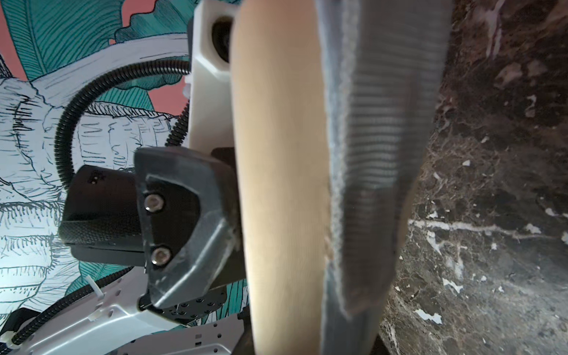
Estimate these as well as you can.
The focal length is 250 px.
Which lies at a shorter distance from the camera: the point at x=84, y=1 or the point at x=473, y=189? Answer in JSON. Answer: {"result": "point at x=473, y=189"}
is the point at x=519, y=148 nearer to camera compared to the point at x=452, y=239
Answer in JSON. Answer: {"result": true}
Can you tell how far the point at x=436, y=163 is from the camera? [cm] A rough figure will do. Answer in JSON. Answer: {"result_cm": 21}
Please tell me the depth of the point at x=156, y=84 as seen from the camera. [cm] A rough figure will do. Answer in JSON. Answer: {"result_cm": 57}
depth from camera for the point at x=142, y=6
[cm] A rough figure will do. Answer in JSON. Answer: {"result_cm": 54}
